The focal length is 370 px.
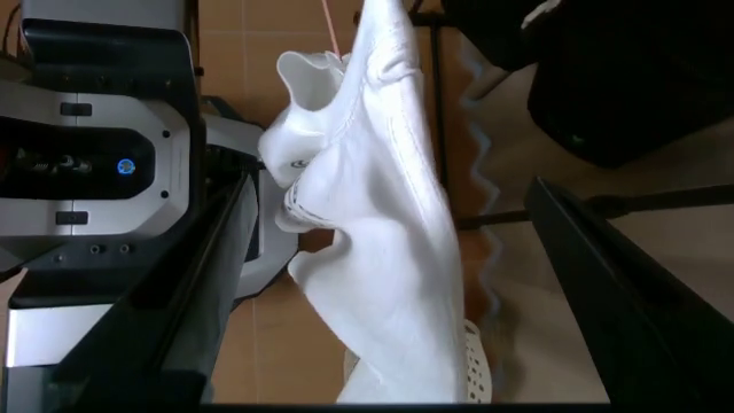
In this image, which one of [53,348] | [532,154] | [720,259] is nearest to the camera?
[53,348]

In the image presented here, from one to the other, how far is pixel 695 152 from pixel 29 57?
88.9cm

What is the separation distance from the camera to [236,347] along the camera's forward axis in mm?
1158

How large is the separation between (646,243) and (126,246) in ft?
2.75

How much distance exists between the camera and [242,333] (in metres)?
1.16

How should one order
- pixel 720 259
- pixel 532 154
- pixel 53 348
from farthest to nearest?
pixel 532 154, pixel 720 259, pixel 53 348

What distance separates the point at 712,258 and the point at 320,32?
112.7cm

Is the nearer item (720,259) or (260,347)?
(720,259)

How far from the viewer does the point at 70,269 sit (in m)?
0.34

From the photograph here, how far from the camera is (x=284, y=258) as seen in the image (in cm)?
96.8

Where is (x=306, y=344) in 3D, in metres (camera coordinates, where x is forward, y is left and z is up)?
(1.183, 0.189, -0.442)

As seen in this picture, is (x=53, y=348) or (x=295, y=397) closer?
(x=53, y=348)

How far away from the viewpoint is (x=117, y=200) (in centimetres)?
35.0

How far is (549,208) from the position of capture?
0.12 metres

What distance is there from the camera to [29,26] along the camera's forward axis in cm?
34.1

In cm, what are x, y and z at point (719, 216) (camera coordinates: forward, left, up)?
(55.4, -54.0, -1.4)

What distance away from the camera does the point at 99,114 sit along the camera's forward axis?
35.2 cm

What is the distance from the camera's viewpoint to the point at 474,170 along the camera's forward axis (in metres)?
1.29

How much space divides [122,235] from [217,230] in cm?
31.8

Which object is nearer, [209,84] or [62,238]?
[62,238]

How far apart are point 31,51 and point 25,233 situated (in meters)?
0.18

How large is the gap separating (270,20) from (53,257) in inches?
40.84

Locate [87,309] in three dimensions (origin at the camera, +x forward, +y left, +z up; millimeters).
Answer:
(323, 248, -91)
